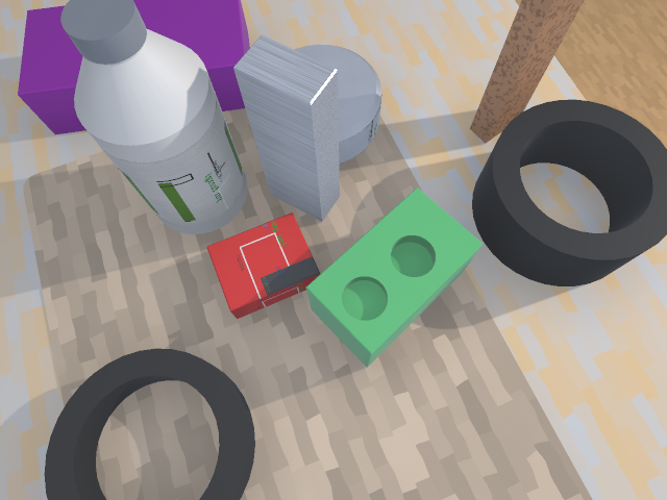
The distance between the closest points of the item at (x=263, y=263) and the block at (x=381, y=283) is 0.3 in.
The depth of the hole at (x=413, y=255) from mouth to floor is 0.4 in.
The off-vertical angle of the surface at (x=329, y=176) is 0 degrees.
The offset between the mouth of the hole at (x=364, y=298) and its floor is 0.3 in.
